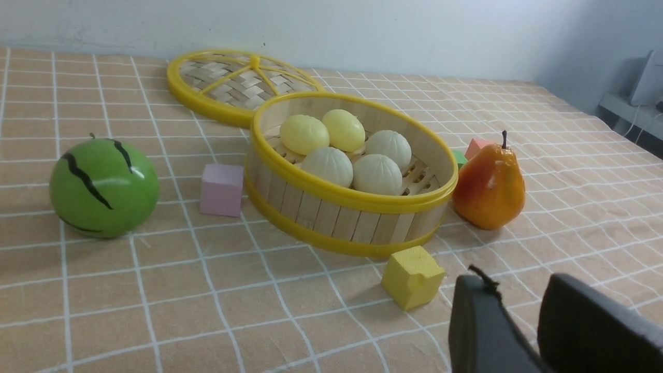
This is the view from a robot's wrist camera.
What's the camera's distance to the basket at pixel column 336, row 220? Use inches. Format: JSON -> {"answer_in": 16.2}
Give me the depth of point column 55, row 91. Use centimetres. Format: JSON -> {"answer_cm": 53.7}
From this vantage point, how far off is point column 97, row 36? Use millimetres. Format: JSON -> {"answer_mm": 642}
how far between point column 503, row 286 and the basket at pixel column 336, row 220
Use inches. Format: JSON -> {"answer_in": 7.0}
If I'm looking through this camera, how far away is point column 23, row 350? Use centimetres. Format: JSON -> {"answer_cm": 28.0}
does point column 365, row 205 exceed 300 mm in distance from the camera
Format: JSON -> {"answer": true}
